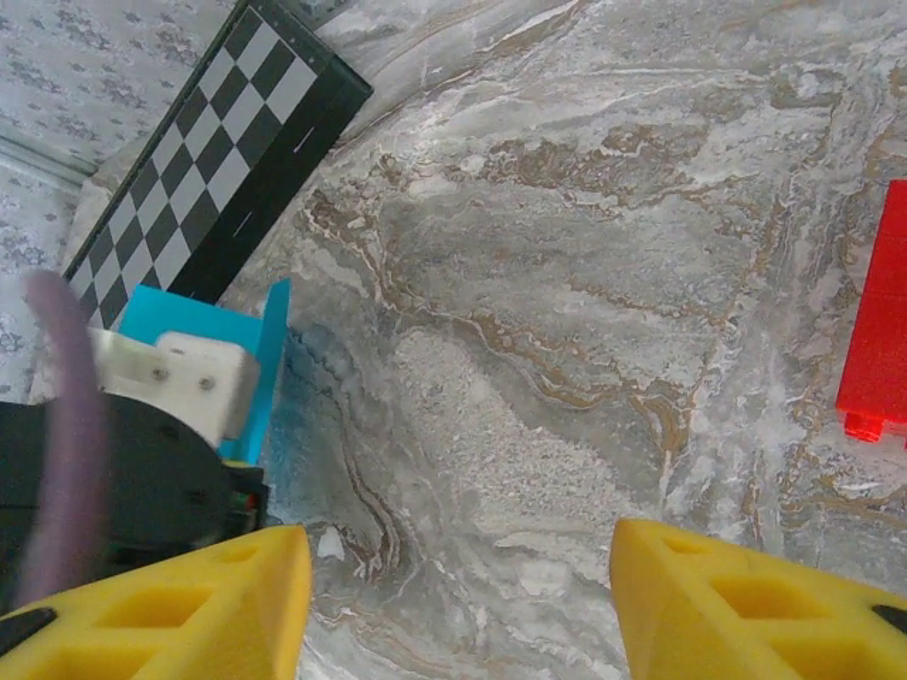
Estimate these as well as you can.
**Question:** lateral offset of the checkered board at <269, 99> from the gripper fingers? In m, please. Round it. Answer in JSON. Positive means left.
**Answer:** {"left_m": 0.13}

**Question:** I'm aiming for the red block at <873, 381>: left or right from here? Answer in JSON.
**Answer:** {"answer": "right"}

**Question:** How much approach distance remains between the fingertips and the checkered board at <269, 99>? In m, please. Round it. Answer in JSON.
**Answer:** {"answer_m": 0.37}

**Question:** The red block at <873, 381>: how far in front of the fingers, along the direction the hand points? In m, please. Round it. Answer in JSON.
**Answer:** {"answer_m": 0.07}

